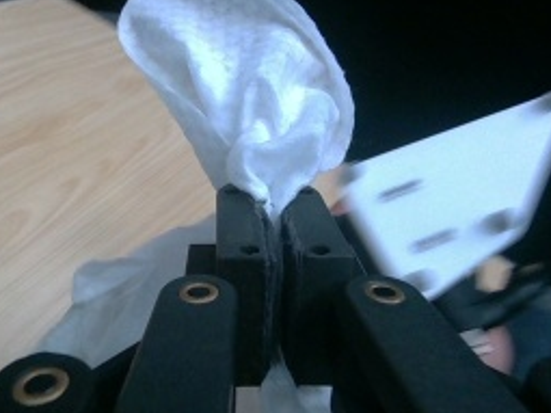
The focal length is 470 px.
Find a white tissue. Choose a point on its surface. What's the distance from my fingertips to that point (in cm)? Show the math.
Where the fingertips would meet: pixel (260, 235), depth: about 11.4 cm
White tissue: pixel (219, 35), depth: about 11.9 cm
Forward = object depth - fingertip depth = 11.9 - 11.4 = 0.5 cm
Right of the fingertips: about -1.0 cm
Down from the fingertips: about -5.0 cm
Straight-line distance = sqrt(forward^2 + right^2 + down^2) = sqrt(0.5^2 + (-1.0)^2 + (-5.0)^2) = 5.1 cm
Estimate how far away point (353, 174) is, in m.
0.163
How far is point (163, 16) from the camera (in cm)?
12.0
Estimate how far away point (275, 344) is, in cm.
8.9
